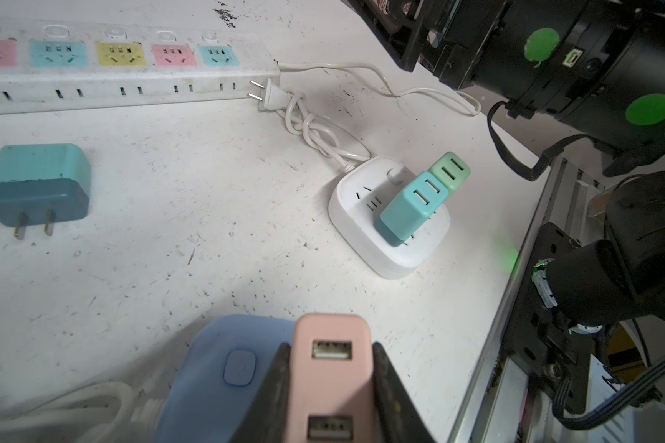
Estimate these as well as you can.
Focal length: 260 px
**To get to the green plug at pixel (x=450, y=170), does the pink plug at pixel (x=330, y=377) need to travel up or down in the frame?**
up

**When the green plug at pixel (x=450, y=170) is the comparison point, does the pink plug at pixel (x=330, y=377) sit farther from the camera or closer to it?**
closer

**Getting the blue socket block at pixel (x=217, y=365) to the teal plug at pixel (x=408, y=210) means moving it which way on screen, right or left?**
right

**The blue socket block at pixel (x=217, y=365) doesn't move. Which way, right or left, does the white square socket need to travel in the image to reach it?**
left

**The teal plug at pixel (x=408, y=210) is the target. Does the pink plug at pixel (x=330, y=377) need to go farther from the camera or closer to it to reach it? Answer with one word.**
farther

